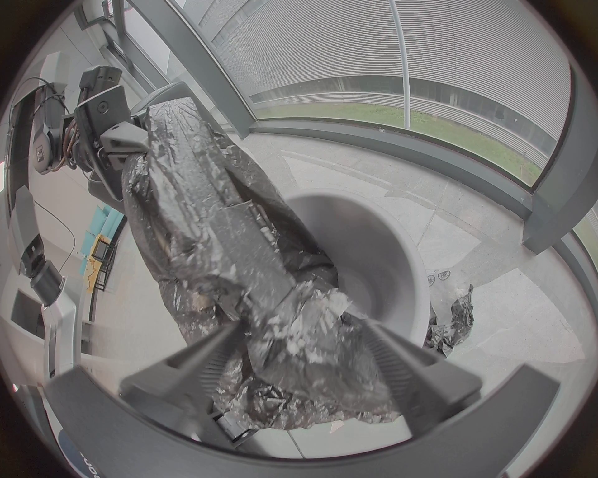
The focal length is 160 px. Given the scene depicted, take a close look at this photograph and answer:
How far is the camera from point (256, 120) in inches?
37.66

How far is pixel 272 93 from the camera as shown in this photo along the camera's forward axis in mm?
654

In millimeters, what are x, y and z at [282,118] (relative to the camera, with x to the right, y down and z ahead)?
(-88, -686, 782)

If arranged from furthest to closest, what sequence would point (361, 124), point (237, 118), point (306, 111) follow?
1. point (237, 118)
2. point (306, 111)
3. point (361, 124)

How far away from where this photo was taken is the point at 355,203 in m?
0.15

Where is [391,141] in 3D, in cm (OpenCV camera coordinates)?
(29.3, -31.2, 42.1)

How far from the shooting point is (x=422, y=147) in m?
0.36

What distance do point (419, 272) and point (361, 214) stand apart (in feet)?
0.25

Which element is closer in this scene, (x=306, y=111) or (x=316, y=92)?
(x=316, y=92)

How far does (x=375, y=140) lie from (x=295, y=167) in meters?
0.31

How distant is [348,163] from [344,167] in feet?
0.07

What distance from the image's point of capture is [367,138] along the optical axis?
0.47 m

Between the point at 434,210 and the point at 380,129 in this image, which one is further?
the point at 380,129

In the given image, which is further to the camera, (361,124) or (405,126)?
(361,124)

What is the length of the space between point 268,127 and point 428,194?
34.92 inches

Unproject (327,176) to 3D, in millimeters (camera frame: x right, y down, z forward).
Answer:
(98, -211, 517)

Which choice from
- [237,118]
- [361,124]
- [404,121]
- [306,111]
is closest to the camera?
[404,121]

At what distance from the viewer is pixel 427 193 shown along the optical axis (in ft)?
1.16

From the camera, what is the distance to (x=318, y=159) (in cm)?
57.6

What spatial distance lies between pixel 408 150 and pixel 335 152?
0.26 metres

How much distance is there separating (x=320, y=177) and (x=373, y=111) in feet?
1.01

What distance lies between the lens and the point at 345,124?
0.55 meters

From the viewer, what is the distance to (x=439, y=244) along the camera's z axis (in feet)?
0.97
